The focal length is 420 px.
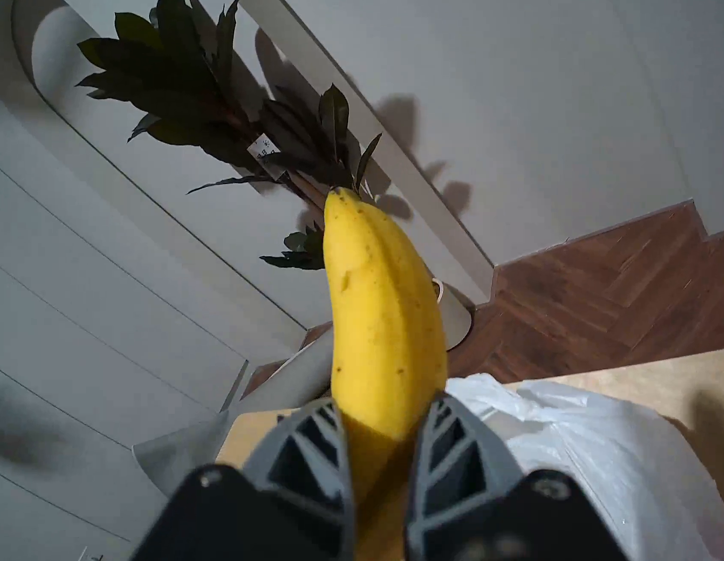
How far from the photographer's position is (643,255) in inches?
50.24

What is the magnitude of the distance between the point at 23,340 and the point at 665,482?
245.5cm

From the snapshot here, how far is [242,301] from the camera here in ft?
7.692

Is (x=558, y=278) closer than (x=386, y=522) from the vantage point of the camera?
No

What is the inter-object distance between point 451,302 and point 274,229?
0.924 metres

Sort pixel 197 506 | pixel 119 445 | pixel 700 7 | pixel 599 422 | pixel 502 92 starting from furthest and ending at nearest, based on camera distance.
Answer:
pixel 119 445 → pixel 502 92 → pixel 700 7 → pixel 599 422 → pixel 197 506

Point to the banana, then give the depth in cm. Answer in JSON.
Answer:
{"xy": [382, 327], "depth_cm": 11.3}

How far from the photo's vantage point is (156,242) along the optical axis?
2.055 metres

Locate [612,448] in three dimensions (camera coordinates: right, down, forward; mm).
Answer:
(143, 97, 218)

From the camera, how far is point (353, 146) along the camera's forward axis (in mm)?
1321

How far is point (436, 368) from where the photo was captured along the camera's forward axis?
116 mm

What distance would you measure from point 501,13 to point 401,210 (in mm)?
675

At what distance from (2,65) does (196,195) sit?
3.499 ft

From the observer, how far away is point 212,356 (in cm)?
254.0

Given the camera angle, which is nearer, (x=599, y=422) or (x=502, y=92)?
(x=599, y=422)

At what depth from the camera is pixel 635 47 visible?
3.344 feet

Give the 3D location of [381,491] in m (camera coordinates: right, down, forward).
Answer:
(0.005, 0.053, 0.101)

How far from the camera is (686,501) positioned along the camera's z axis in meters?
0.186
